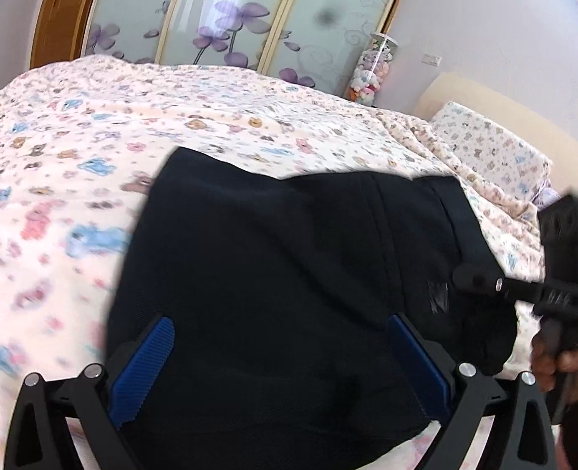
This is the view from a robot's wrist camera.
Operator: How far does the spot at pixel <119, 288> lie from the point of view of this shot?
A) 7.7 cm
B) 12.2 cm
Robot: B
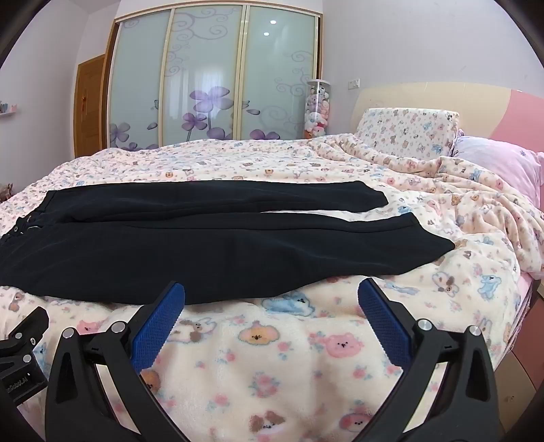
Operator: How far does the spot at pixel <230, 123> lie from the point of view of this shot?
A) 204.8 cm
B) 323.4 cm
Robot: A
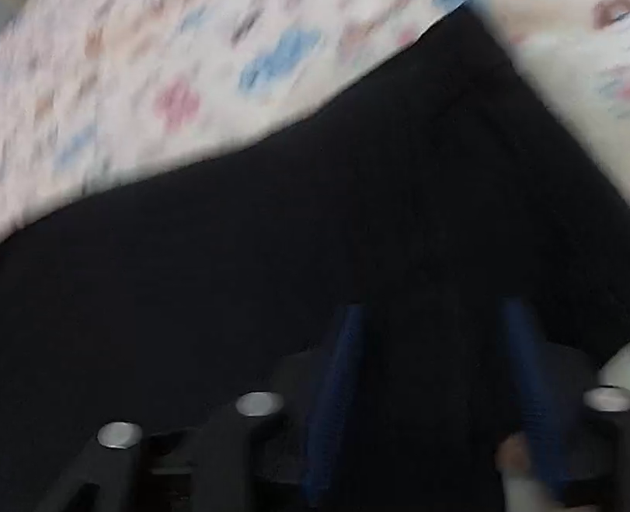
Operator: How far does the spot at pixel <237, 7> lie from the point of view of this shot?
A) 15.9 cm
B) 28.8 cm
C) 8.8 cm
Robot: B
